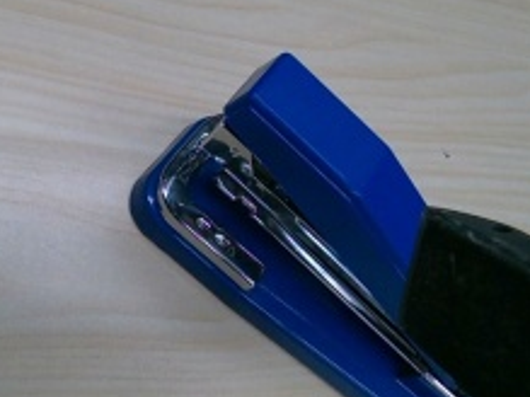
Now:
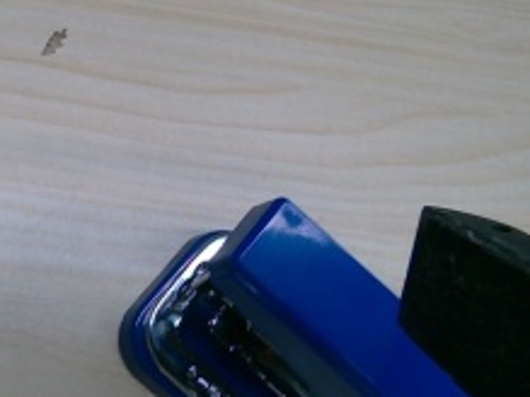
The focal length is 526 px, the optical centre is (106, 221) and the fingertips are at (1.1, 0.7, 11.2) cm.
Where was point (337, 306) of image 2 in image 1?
[331, 137]
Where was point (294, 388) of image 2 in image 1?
[292, 230]
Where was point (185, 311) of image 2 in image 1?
[193, 171]
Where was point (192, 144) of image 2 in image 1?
[187, 47]
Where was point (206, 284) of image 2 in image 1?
[211, 143]
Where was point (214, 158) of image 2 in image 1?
[206, 60]
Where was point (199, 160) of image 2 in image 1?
[194, 61]
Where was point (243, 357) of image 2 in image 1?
[244, 204]
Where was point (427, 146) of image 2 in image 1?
[382, 65]
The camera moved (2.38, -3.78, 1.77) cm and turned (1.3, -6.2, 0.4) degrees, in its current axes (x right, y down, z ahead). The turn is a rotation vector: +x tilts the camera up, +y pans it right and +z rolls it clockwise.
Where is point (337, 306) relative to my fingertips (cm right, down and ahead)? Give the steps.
Same point in image 1: (331, 137)
Lens distortion: small
Corrected for the turn = (331, 137) rotated by (-1.3, 6.2, -0.4) degrees = (400, 143)
Shift in y = 143 - 306 = -163 px
Pixels from centre = 143 - 221 = -78 px
Depth = (focal length * move down - pixels from centre * move ahead) / shift = (526 * (-3.78) - (-78) * 1.77) / (-163) = (-1988.28 - (-138.06)) / (-163) = -1850.22 / (-163) = 11.4 cm
Right of the camera = (x - centre x) * depth / focal length = (337 - 106) * 11.4 / 526 = 5.0 cm
Down from the camera = (y - centre y) * depth / focal length = (306 - 221) * 11.4 / 526 = 1.8 cm
From the fingertips = (right, down, depth) - fingertips = (5.0, 1.8, 11.4) - (1.1, 0.7, 11.2) = (3.9, 1.1, 0.2) cm
Between the fingers? maybe
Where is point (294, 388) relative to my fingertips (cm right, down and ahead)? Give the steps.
Same point in image 1: (292, 230)
Lens distortion: small
Corrected for the turn = (292, 230) rotated by (-1.3, 6.2, -0.4) degrees = (359, 241)
Shift in y = 241 - 388 = -147 px
Pixels from centre = 241 - 221 = 20 px
Depth = (focal length * move down - pixels from centre * move ahead) / shift = (526 * (-3.78) - 20 * 1.77) / (-147) = (-1988.28 - 35.4) / (-147) = -2023.68 / (-147) = 13.8 cm
Right of the camera = (x - centre x) * depth / focal length = (294 - 106) * 13.8 / 526 = 4.9 cm
Down from the camera = (y - centre y) * depth / focal length = (388 - 221) * 13.8 / 526 = 4.4 cm
From the fingertips = (right, down, depth) - fingertips = (4.9, 4.4, 13.8) - (1.1, 0.7, 11.2) = (3.8, 3.7, 2.6) cm
Between the fingers? no
